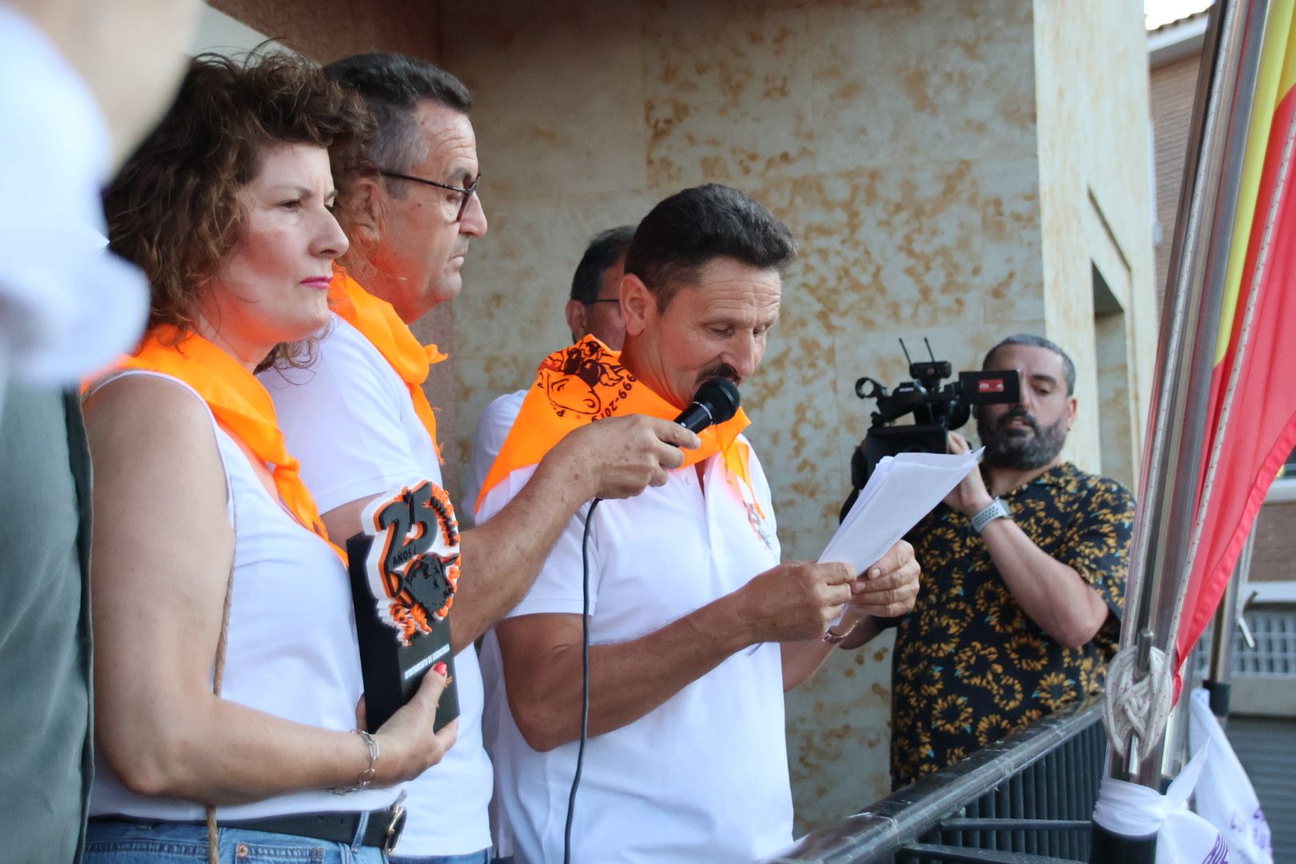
The eyeglasses on face seen at (442, 186) lies at roughly 8.2 feet from the camera.
The camera is separated from the video camera seen at (924, 411) by 11.5 feet.
Judging by eye, the white paper in hand is 8.0 feet from the camera.
From where the picture was taken, the bearded man with camera seen at (1009, 577) is about 10.9 feet away.
The estimated depth of the white sleeveless top from the camera is 6.5 feet.
